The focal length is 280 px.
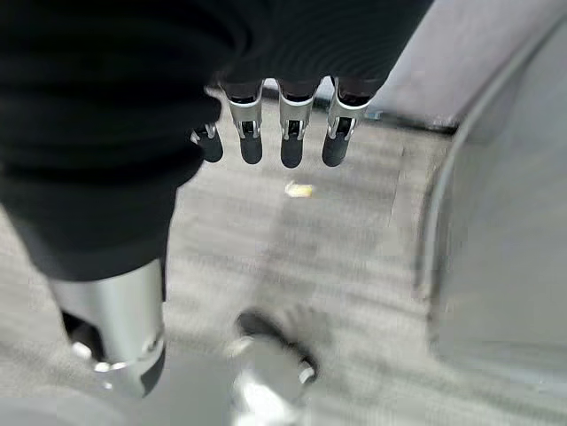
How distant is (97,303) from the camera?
0.202 feet

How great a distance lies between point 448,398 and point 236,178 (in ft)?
1.991

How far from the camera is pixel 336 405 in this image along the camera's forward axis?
0.515 metres

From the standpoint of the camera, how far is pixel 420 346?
53.0cm

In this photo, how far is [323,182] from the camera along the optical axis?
64.6 centimetres

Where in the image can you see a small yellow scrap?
(298, 188)

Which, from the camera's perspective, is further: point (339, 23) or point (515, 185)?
point (515, 185)

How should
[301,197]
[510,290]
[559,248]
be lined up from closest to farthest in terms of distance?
1. [559,248]
2. [510,290]
3. [301,197]

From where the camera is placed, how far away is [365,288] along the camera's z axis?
571mm

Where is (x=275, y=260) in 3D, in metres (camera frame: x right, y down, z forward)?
(0.014, 0.074, 0.603)

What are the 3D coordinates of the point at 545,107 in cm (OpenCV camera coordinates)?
(39.5, -16.9, 39.4)

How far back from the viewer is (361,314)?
55.7 cm

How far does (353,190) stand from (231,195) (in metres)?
0.280

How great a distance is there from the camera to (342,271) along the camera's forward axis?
585 millimetres

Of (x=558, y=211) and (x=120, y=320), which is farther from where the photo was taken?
(x=558, y=211)

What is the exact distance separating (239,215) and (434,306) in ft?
1.448

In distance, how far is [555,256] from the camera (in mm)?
322

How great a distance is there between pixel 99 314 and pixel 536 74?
2.072ft
